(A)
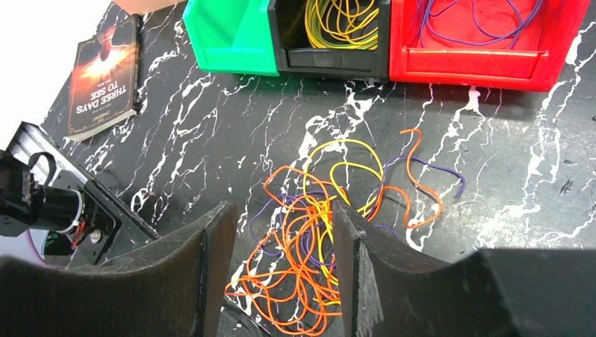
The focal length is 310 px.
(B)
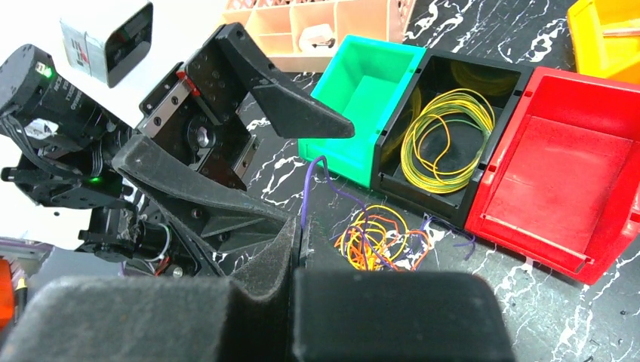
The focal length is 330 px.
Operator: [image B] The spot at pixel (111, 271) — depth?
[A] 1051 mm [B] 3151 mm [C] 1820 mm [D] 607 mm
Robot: D
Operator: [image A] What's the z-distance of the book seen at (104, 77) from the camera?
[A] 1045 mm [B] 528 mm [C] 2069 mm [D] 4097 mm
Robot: B
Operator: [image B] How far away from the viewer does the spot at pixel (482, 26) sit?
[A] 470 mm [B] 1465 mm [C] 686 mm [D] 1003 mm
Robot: A
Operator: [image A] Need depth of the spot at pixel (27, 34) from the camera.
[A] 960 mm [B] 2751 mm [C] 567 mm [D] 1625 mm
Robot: C
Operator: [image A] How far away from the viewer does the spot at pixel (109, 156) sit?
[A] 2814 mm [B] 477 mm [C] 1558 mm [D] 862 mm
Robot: B
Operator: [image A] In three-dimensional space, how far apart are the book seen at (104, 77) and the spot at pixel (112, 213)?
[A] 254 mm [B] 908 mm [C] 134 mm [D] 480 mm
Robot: A
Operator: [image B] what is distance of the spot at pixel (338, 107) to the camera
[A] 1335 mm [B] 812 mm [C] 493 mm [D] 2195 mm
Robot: C
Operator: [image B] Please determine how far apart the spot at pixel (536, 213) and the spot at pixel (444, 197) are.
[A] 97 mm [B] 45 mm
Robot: A
